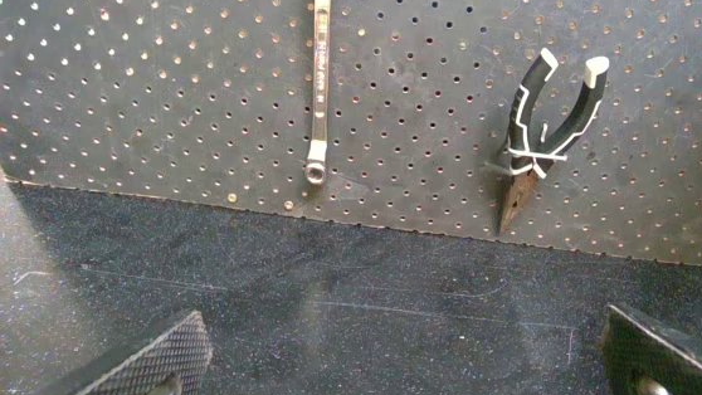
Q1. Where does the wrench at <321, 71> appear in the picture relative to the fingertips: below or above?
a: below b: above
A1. b

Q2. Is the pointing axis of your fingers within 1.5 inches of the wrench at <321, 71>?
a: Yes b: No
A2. b

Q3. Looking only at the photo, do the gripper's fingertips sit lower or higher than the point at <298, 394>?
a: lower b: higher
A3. b

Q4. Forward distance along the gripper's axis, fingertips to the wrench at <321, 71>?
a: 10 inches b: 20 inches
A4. a

